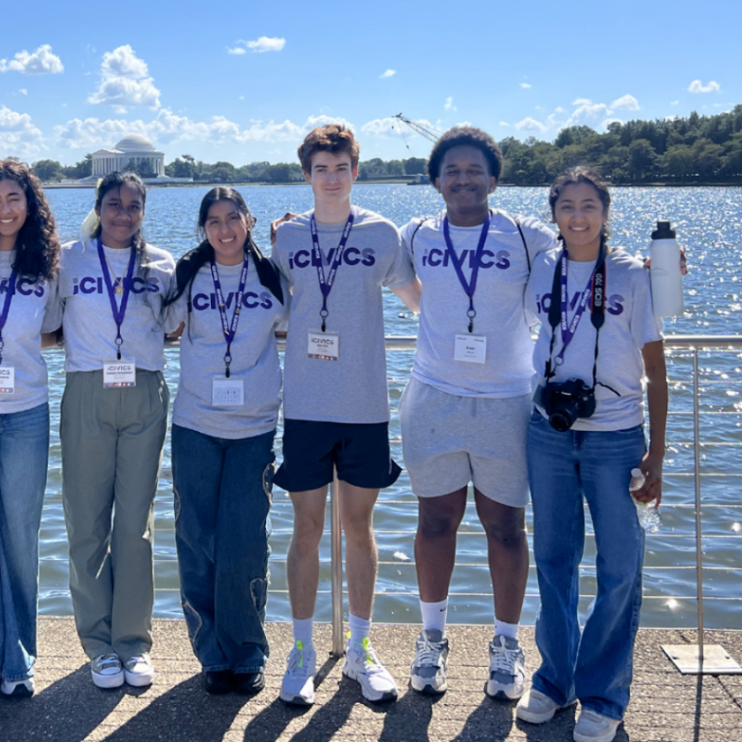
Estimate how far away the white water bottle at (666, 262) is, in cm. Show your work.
Endpoints: (662, 220), (668, 316)
Actual size ≈ 30.4 cm
Size in the image = √((668 − 662)² + (316 − 220)²) = 96 px
Focal length ≈ 850 px
Depth = focal length × actual size / size in the image = 850 × 30.4 / 96 = 269.2 cm
